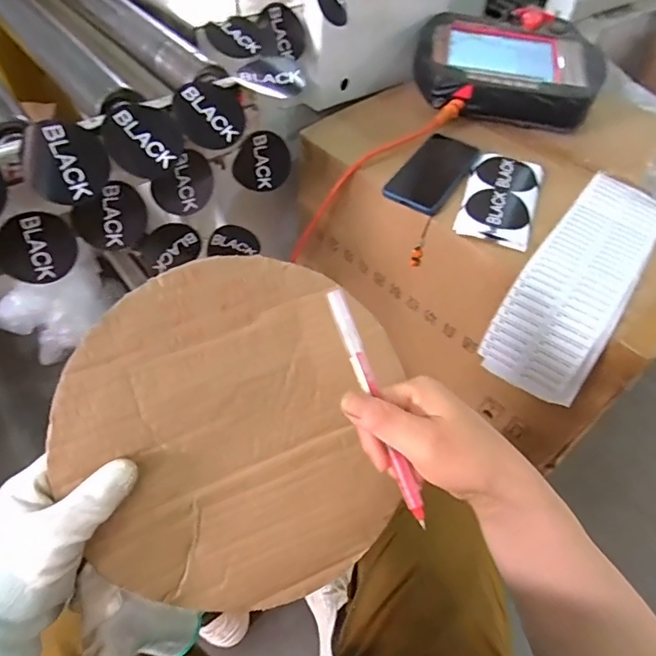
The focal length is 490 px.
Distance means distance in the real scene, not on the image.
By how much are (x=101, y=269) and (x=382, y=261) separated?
785 mm

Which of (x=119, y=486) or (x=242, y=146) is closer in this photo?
(x=119, y=486)

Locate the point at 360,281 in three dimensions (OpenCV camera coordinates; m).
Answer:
(0.052, -0.074, 0.784)

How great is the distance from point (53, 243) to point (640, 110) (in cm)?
93.9

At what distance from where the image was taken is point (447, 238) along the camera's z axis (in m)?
0.619

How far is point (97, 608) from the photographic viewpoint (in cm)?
30.8

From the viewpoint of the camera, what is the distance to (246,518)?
34.4 cm

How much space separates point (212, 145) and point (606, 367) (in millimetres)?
494

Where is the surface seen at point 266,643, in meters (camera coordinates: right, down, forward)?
(-0.101, 0.521, 0.815)

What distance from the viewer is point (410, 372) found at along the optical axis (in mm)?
815

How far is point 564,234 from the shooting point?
0.609m

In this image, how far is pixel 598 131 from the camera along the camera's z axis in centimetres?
81.9

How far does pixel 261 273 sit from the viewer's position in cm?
34.6

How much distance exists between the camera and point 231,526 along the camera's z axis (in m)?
0.340

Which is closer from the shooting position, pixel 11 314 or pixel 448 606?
pixel 448 606

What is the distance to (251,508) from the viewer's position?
1.129 feet

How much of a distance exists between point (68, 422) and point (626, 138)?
2.953 ft

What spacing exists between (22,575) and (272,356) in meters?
0.189

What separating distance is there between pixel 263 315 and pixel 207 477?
0.379 feet

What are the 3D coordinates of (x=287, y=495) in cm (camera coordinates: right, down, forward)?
(-2.9, 12.0, 35.2)

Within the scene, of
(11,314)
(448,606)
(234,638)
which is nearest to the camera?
(448,606)

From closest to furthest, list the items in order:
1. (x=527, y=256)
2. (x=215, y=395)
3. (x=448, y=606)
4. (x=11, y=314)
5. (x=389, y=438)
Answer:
(x=389, y=438)
(x=215, y=395)
(x=448, y=606)
(x=527, y=256)
(x=11, y=314)
